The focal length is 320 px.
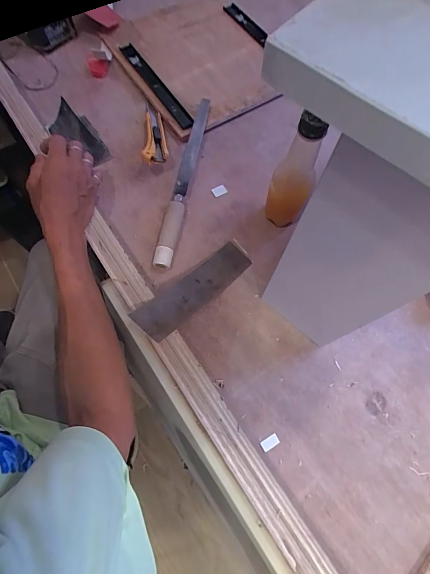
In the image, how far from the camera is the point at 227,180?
1.826 feet

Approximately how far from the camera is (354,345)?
1.474ft

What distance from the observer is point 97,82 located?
0.620 metres

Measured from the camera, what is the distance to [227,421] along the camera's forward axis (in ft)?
1.221

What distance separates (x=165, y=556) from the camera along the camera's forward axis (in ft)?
2.153

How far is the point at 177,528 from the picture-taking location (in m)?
0.678

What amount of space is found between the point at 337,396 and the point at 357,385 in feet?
0.105

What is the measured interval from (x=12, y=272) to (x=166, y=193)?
592mm

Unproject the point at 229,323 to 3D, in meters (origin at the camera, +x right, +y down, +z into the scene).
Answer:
(0.021, 0.051, 0.456)

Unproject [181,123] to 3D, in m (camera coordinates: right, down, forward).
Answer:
(-0.059, -0.291, 0.571)

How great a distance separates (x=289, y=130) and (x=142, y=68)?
11.98 inches

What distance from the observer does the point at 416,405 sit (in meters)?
0.423

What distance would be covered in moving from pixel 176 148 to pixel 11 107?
10.61 inches

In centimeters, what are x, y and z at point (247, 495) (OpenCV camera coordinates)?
(3.6, 22.8, 35.1)

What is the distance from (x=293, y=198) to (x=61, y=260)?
320 millimetres

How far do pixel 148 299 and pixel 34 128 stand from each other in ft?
1.132

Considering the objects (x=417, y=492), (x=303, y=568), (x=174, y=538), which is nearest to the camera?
(x=303, y=568)

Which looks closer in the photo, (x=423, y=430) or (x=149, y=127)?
(x=423, y=430)

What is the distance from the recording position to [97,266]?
1.446 feet

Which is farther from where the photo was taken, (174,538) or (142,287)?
(174,538)

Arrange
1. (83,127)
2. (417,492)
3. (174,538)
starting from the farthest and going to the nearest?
(174,538)
(83,127)
(417,492)

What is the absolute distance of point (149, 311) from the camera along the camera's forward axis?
1.335ft

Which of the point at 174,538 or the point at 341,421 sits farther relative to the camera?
the point at 174,538
